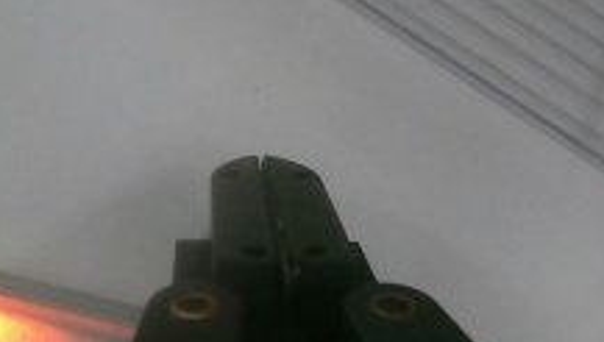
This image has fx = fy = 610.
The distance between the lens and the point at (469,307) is 0.126 meters.
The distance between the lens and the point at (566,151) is 0.157 meters.
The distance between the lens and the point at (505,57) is 0.163 meters.
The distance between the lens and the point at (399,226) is 0.128 meters.
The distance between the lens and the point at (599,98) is 0.169 meters.
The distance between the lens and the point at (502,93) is 0.157 meters.
